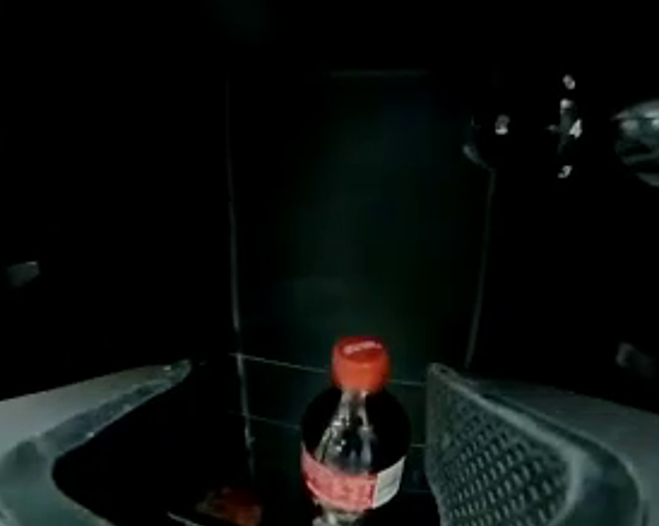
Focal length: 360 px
Operator: Find the distance between the spot at pixel (342, 419) and the camera.
Robot: 19.5 cm
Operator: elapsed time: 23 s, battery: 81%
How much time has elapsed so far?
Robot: 23 seconds
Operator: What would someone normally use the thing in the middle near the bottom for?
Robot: It is normally used to hold a drink and keep it sealed.
Operator: What's the distance from my viewpoint to the soda bottle seen at (354, 450)?
Robot: 18.8 cm
Operator: Compute the depth of the spot at pixel (405, 315) in camera coordinates.
Robot: 40.7 cm
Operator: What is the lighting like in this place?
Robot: It is very dark, with most of the background lost in black.
Operator: How much is the distance from the spot at pixel (405, 315) to the soda bottle seen at (354, 450)?
Robot: 23.3 cm
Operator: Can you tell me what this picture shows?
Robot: A plastic bottle with a red cap and a red and white label stands between two grey gripper fingers, one with a textured pad, in a very dark space.
